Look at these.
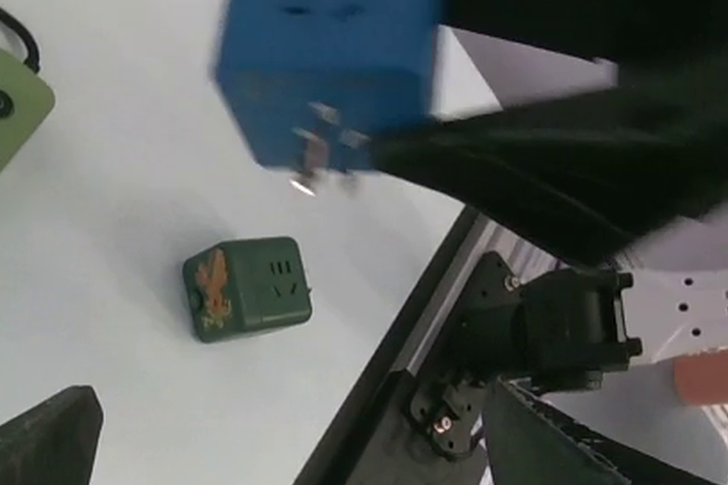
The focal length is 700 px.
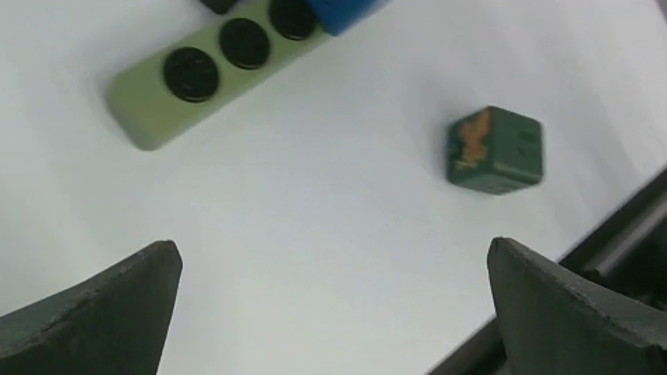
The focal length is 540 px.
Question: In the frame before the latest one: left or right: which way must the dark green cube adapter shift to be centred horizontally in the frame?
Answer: right

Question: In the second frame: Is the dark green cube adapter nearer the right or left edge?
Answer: right

